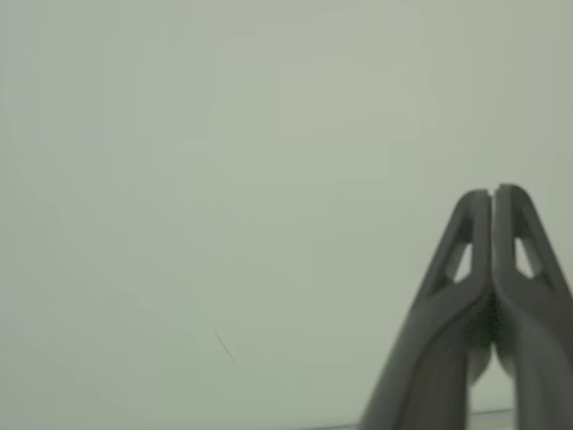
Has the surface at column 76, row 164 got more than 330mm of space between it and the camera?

yes

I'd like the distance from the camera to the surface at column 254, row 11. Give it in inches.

22.0in

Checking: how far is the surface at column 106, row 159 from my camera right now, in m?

0.693m

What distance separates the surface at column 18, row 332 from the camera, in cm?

89.2cm

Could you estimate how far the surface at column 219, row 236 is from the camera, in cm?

73.6cm

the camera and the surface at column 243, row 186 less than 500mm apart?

no

